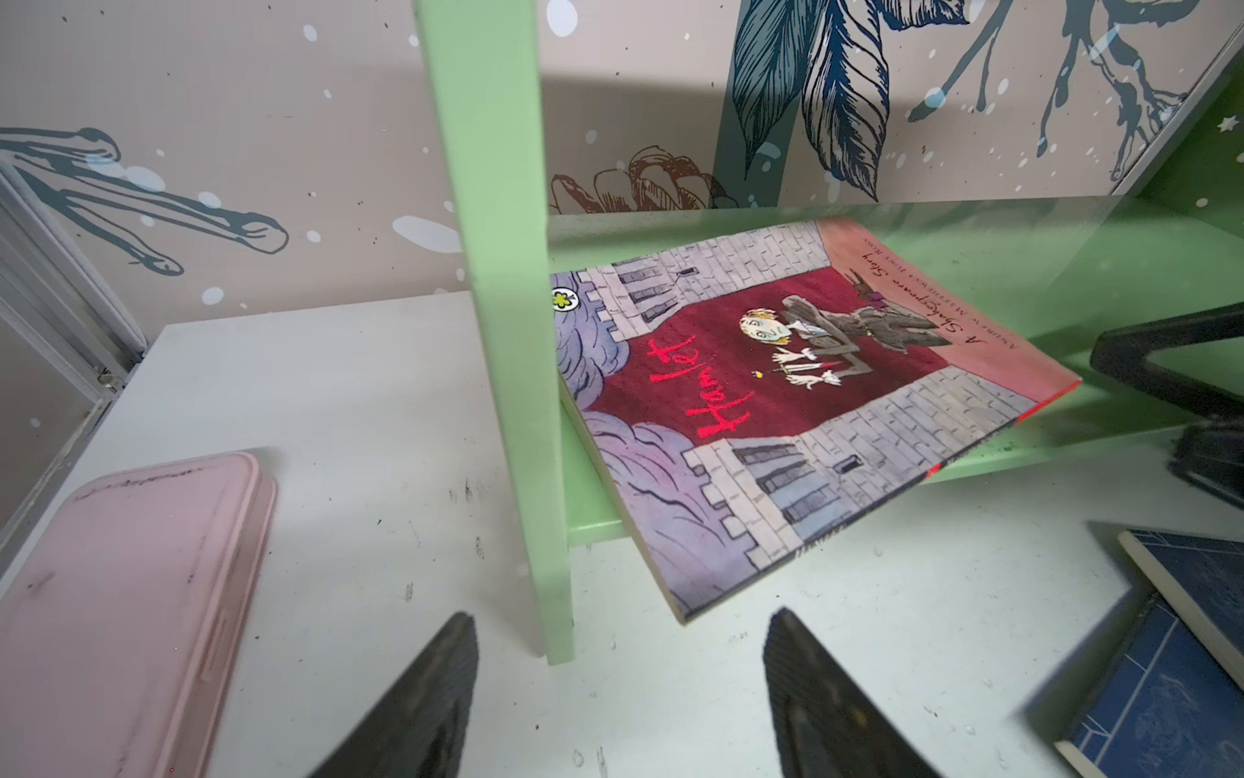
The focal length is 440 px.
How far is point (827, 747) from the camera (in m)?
0.070
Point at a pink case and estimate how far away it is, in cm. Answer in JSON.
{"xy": [123, 606], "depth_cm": 19.4}
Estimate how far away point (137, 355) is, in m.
0.375
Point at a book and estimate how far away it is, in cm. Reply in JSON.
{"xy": [779, 377], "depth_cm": 16.7}
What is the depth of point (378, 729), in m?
0.064
